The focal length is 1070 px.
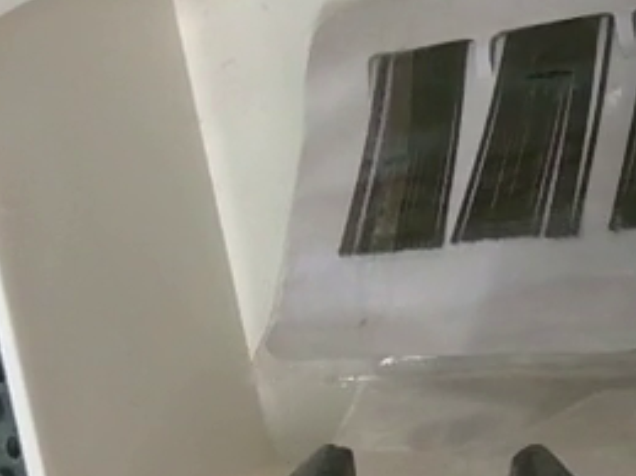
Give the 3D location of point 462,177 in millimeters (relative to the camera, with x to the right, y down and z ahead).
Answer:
(28, -11, 205)

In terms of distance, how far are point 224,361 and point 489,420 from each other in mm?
95

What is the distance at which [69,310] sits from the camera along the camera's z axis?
22.3cm

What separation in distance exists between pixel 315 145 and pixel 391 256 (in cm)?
3.4

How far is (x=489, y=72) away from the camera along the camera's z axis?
20.9 cm

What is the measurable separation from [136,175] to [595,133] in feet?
0.349

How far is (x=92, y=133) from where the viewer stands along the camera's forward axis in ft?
0.787

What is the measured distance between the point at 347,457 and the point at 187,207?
132mm

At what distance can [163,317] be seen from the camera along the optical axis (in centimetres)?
24.2

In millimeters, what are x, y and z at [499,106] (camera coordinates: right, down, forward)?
(35, -25, 205)

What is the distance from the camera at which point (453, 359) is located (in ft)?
0.611

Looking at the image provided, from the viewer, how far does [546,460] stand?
129mm

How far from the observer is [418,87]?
218 mm

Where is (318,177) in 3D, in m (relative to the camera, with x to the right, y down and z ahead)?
(0.001, -0.012, 0.223)

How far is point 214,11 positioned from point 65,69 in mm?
43

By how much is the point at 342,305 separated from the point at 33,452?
0.066 metres

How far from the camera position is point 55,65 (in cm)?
23.6

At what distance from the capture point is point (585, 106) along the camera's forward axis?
0.639 feet
